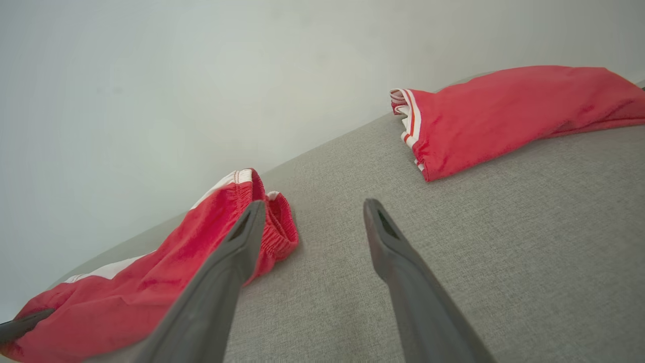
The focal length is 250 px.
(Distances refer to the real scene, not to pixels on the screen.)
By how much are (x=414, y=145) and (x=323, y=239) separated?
12.5cm

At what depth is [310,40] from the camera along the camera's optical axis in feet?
1.58

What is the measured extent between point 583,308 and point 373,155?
0.768 ft

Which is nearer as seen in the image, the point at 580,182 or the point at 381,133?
the point at 580,182

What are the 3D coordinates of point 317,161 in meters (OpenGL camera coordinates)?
(-0.008, 0.060, -0.372)

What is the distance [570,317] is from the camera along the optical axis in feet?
0.40

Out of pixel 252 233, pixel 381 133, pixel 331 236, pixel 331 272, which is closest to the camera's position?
pixel 252 233

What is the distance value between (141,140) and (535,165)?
699mm

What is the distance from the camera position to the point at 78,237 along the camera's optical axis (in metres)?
0.67

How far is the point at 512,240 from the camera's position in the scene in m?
0.16

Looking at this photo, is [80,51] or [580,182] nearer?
[580,182]

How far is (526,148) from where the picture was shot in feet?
0.70

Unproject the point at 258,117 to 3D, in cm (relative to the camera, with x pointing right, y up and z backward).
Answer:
(-14.5, 18.7, -54.8)

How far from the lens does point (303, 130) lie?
0.57 metres

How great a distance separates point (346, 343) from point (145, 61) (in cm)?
61.0

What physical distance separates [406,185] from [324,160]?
0.15 m

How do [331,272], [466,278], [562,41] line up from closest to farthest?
[466,278] < [331,272] < [562,41]

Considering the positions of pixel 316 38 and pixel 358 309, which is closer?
pixel 358 309

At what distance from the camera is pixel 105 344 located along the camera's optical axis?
231 millimetres

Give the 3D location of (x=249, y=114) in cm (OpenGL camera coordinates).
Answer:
(-16.4, 19.1, -54.4)

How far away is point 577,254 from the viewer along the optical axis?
14.1 centimetres

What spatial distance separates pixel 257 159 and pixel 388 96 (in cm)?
33.9

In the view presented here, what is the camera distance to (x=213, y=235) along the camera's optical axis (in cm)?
23.4
